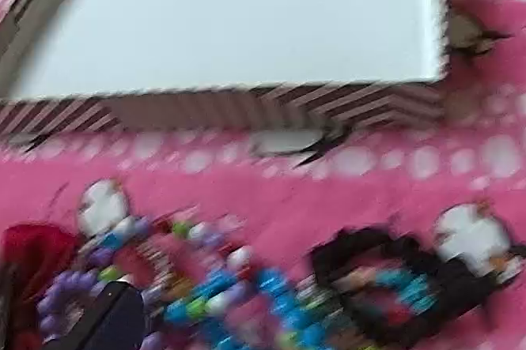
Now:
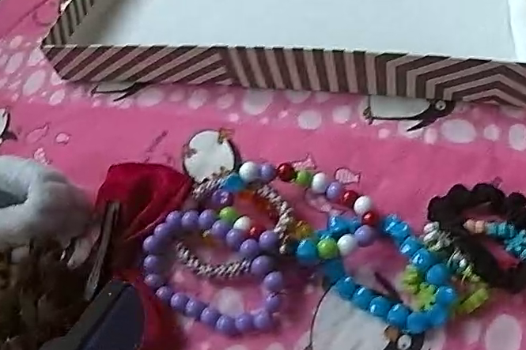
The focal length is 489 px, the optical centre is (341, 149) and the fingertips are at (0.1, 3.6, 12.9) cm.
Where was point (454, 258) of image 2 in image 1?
[335, 315]
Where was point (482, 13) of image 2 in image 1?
[392, 18]
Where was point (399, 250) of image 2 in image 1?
[273, 308]
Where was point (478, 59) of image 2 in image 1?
[360, 83]
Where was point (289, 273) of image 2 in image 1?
[170, 333]
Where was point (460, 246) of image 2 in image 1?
[342, 302]
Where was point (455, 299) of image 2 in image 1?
out of view
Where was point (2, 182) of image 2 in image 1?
out of view
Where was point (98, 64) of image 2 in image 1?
[2, 119]
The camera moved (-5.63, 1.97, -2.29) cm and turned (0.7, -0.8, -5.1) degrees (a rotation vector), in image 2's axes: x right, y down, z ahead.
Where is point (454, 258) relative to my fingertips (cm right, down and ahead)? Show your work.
In image 1: (335, 315)
Lens distortion: small
Corrected for the turn = (335, 315) rotated by (-0.7, 0.8, 5.1) degrees = (327, 321)
Parallax in x = 327 - 454 = -127 px
Pixels from centre = 327 - 341 = -14 px
Depth = (focal length × move right - pixels from centre × move ahead) / parallax = (489 × (-5.63) - (-14) × (-2.29)) / (-127) = (-2753.07 - 32.06) / (-127) = -2785.13 / (-127) = 21.9 cm
Right of the camera ≈ 5.3 cm
Down from the camera ≈ 5.1 cm
From the fingertips = (right, down, depth) - fingertips = (5.3, 5.1, 21.9) - (0.1, 3.6, 12.9) = (5.2, 1.5, 9.0) cm
Between the fingers? no
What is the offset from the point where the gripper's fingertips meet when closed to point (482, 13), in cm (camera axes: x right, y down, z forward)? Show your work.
In image 1: (392, 18)
Lens distortion: too large to triangulate
Depth by eye ≈ 32.1 cm
Right of the camera ≈ 9.8 cm
Down from the camera ≈ -9.5 cm
From the fingertips = (right, down, depth) - fingertips = (9.8, -9.5, 32.1) - (0.1, 3.6, 12.9) = (9.7, -13.1, 19.2) cm
Between the fingers? no
